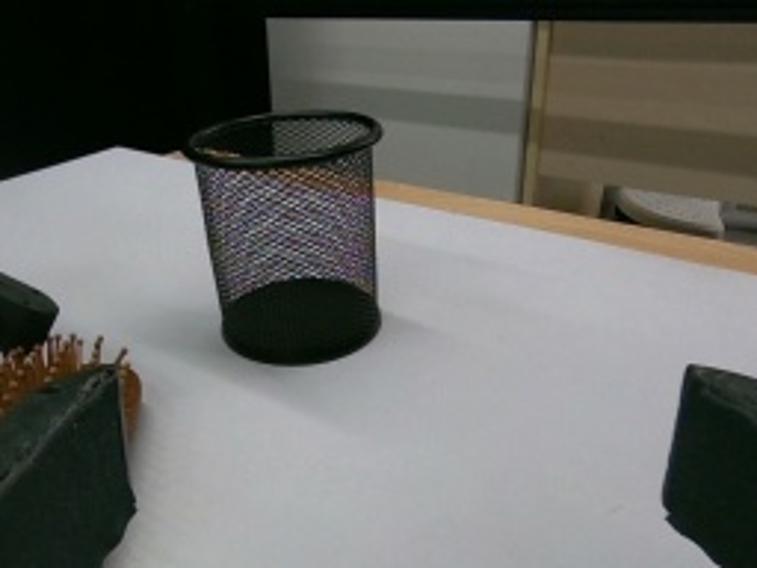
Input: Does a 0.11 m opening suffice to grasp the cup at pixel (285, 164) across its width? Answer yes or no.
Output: yes
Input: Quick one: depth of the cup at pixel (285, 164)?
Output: 256 mm or so.
